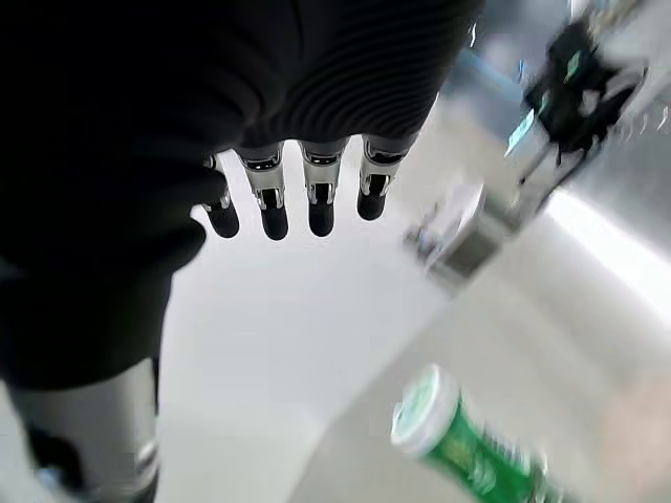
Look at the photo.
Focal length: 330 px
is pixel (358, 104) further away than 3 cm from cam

yes

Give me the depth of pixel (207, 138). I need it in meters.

0.052 m from the camera.

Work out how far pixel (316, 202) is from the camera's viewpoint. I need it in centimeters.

Its depth is about 16.7 cm.

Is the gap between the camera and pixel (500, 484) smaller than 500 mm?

yes

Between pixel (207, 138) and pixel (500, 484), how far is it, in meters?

Somewhere around 0.249 m.

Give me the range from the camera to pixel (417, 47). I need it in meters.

The depth is 0.061 m.

